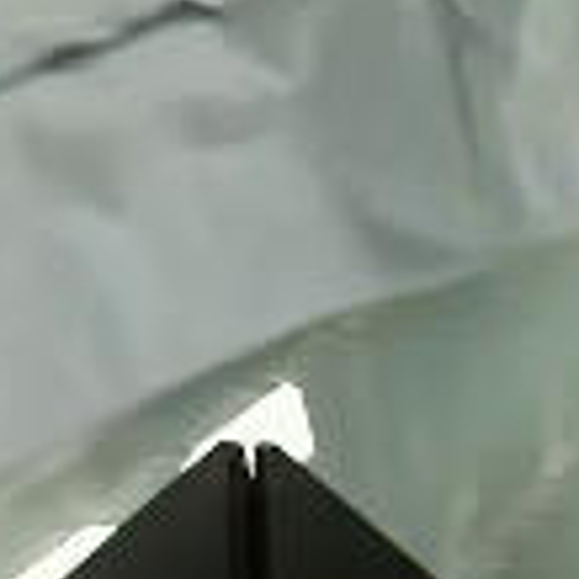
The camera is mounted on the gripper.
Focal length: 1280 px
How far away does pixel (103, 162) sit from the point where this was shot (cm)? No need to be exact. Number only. 31
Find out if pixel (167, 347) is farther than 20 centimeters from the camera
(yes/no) yes
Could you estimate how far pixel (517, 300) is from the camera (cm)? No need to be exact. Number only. 45
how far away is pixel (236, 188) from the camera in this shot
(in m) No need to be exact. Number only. 0.34
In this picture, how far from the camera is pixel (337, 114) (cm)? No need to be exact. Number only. 37
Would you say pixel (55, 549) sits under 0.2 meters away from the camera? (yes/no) no
